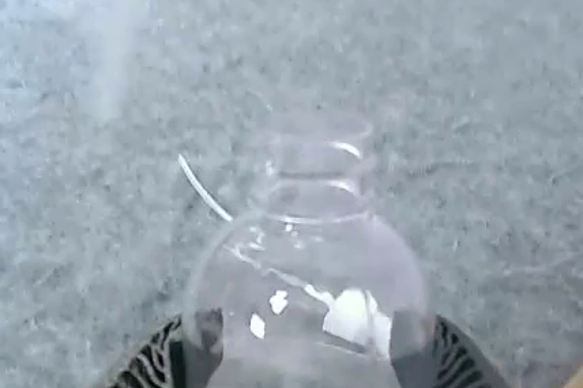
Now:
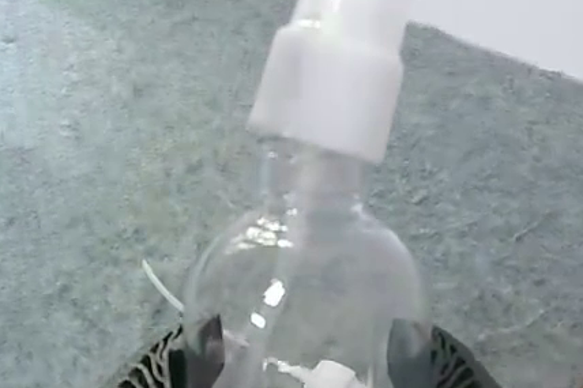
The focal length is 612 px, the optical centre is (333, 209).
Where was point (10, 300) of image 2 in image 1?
[44, 177]
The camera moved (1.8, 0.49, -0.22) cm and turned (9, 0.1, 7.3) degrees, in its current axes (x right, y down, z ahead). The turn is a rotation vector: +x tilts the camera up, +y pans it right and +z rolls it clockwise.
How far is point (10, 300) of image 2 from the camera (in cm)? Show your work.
In image 1: (44, 177)
Lens distortion: small
With the camera's turn undone = (44, 177) rotated by (-9, -0.1, -7.3) degrees = (45, 311)
Parallax in x = 45 - 10 = 35 px
Pixels from centre = 45 - 333 = -288 px
Depth = (focal length * move right - pixels from centre * move ahead) / parallax = (612 * 1.8 - (-288) * (-0.22)) / 35 = (1101.6 - 63.36) / 35 = 1038.24 / 35 = 29.7 cm
